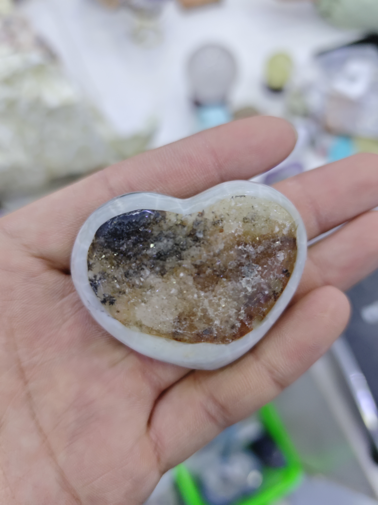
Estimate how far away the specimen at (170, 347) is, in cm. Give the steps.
Opposite edges: (71, 266), (305, 266)
Physical size ≈ 6.4 cm
Size in pixels = 305 − 71 = 234 px
Focal length ≈ 350 px
Distance from the camera = focal length × physical size / size in pixels = 350 × 6.4 / 234 = 9.6 cm
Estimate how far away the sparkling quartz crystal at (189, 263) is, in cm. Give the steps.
Opposite edges: (71, 271), (303, 271)
Physical size ≈ 6.4 cm
Size in pixels = 303 − 71 = 232 px
Distance from the camera = focal length × physical size / size in pixels = 350 × 6.4 / 232 = 9.7 cm
